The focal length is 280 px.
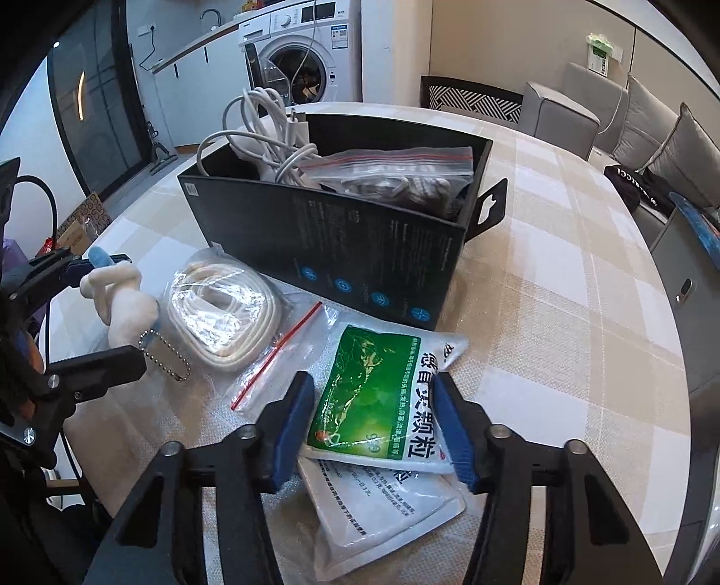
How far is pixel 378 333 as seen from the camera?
13.8 centimetres

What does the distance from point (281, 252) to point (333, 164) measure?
56 mm

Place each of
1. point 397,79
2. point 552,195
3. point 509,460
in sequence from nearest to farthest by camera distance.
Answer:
point 509,460 < point 552,195 < point 397,79

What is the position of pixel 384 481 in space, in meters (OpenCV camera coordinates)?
(0.004, 0.070, 0.098)

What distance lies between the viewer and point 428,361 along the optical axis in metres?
0.125

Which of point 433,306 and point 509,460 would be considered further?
point 433,306

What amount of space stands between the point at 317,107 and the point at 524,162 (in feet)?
1.397

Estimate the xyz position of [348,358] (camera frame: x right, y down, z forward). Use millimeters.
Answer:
(-12, 22, 127)

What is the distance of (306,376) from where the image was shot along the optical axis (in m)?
0.109

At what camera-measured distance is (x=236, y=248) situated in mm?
164

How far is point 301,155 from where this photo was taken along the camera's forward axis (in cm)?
13.0

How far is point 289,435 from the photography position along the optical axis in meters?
0.080

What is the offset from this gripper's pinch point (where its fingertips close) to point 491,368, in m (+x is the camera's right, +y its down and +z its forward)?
(0.062, -0.006, 0.007)

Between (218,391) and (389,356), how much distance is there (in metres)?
0.093

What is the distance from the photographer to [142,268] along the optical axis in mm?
186

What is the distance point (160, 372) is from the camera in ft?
0.430

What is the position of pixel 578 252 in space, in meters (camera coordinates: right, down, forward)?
(0.185, -0.053, 0.194)

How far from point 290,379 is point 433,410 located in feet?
0.233

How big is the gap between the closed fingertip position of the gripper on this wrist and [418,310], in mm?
42

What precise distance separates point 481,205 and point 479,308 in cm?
6.2

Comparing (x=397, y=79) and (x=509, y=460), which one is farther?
(x=397, y=79)

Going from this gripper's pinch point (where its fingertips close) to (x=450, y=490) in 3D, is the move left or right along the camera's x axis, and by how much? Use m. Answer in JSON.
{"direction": "right", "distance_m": 0.031}

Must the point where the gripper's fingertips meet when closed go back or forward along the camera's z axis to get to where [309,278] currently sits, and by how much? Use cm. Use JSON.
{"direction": "forward", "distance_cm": 2.4}

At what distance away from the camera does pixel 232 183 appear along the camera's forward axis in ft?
0.379

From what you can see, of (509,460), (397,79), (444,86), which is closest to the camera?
(509,460)

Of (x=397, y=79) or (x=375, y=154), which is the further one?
(x=397, y=79)

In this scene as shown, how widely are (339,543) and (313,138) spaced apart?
0.268 metres
